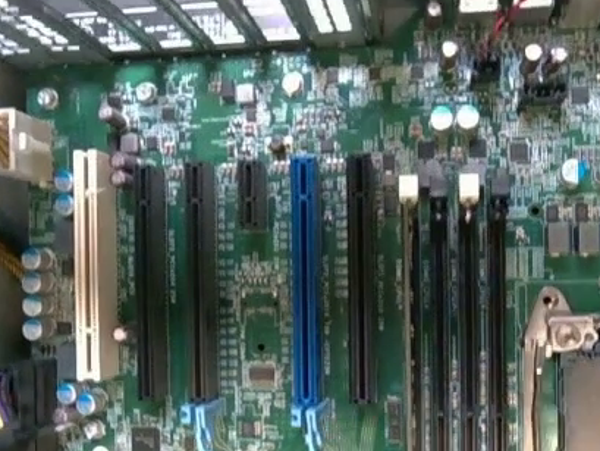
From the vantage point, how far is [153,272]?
0.228 meters

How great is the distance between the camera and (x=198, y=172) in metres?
0.222

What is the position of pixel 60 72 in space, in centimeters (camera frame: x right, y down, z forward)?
(-9.5, -6.1, 24.9)

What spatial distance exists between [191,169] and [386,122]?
0.075m

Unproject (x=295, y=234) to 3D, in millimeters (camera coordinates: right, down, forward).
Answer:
(-1, 4, 214)

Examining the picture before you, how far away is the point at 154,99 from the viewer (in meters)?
0.239

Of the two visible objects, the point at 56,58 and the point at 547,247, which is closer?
the point at 547,247

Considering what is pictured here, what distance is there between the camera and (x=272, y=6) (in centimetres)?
19.9

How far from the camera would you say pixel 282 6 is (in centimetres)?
19.8

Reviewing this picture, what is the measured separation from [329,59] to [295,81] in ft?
0.050

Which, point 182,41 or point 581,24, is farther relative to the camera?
point 182,41

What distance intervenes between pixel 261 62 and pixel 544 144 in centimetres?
11.1

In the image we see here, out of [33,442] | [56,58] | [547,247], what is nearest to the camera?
[547,247]

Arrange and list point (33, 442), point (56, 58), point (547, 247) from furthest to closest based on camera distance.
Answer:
point (56, 58) → point (33, 442) → point (547, 247)

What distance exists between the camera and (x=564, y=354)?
19.4 cm

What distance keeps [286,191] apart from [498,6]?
0.325 feet

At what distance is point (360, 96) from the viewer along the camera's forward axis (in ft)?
0.728

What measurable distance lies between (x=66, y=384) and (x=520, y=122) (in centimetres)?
20.0

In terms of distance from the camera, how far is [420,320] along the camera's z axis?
0.207 m

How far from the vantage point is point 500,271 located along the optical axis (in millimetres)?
202

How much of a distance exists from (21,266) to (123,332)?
55mm

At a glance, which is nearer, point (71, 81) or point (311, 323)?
point (311, 323)

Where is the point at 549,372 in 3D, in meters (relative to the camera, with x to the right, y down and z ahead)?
(0.090, 0.053, 0.196)
